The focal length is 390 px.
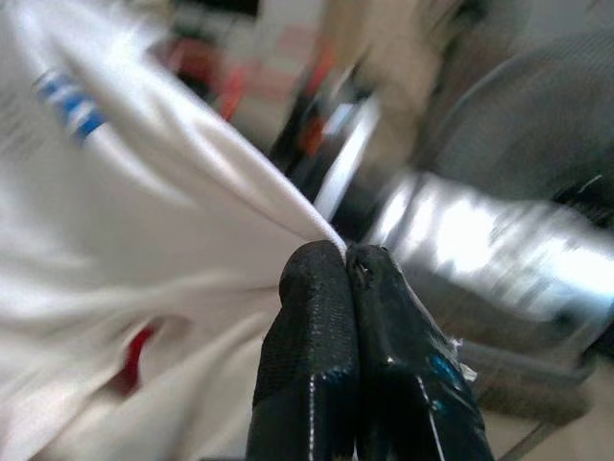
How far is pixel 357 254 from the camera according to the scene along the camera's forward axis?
82 millimetres

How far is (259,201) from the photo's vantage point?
0.100 metres

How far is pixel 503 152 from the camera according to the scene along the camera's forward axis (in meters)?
0.582

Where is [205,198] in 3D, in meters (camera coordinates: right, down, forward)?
(-0.029, -0.009, 0.109)

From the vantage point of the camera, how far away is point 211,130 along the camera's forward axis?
0.331 feet

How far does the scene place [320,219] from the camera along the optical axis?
96mm

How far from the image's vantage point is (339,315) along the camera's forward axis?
65mm

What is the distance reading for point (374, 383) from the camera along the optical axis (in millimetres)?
59

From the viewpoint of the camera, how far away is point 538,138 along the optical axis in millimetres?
559

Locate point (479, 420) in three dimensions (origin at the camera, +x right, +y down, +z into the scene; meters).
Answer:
(0.025, 0.027, 0.056)

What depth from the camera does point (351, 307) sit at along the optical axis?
0.230 feet

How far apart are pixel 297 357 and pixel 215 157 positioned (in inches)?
2.50

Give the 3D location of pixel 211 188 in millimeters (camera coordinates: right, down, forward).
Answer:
(-27, -11, 107)
